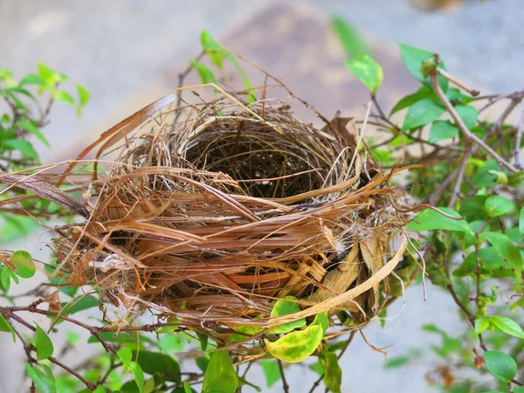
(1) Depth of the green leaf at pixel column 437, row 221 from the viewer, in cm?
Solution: 27.2 centimeters
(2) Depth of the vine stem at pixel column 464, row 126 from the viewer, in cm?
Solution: 31.1 centimeters
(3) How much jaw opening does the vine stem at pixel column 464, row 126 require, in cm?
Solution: 0.3 centimeters
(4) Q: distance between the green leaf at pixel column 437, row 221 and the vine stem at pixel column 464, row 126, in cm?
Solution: 5.6 centimeters
